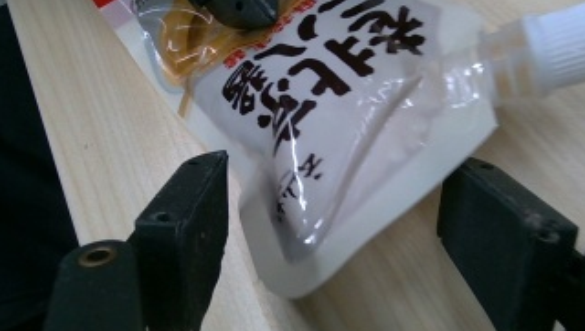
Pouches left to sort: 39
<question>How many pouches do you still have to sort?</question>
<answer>39 pouches</answer>
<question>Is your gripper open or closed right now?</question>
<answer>My gripper is open, with its jaws spread wide apart.</answer>
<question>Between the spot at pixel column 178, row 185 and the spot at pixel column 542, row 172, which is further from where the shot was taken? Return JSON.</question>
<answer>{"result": "spot at pixel column 542, row 172"}</answer>
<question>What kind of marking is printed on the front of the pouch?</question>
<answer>The pouch has large, dark, brush-style Chinese characters printed on it.</answer>
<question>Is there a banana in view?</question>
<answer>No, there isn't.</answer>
